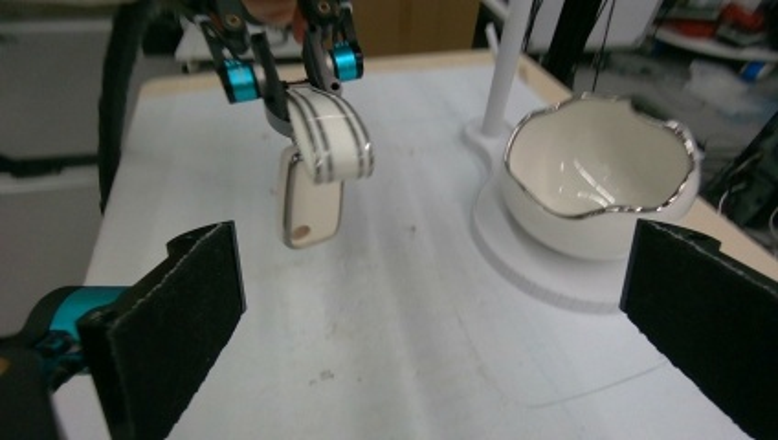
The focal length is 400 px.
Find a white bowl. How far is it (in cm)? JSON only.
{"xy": [600, 169], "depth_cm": 33.6}
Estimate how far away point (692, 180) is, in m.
0.255
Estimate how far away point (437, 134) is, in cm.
46.5
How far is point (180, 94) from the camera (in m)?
0.510
